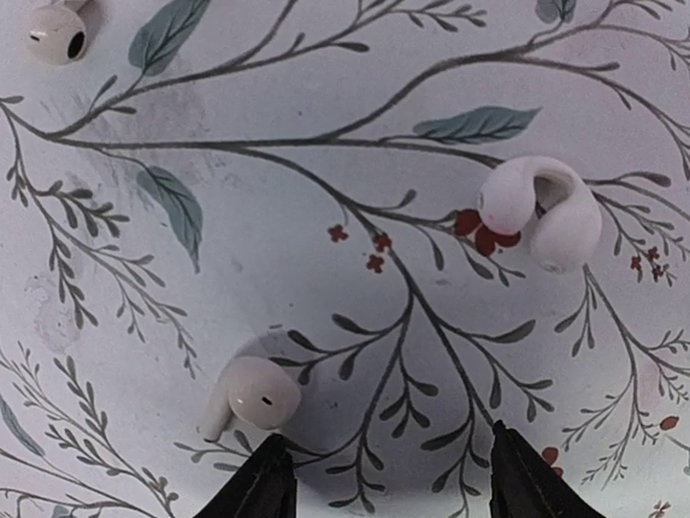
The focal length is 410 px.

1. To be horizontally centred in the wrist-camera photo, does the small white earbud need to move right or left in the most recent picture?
left
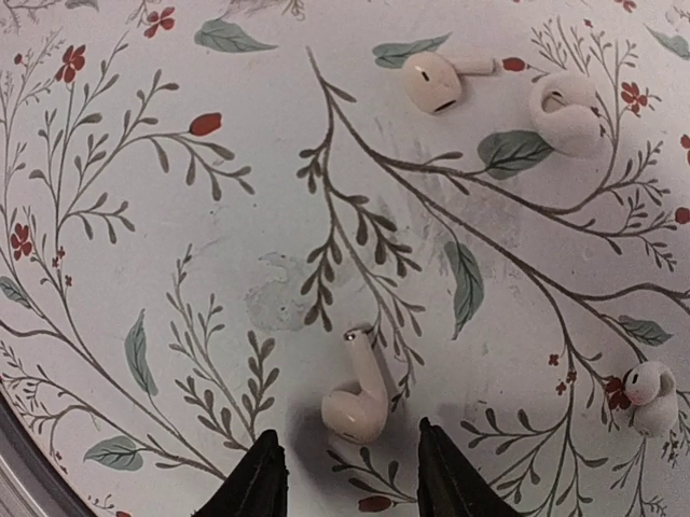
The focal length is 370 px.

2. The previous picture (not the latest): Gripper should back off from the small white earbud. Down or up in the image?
down
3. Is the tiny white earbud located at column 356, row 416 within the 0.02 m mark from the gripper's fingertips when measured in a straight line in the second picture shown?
yes
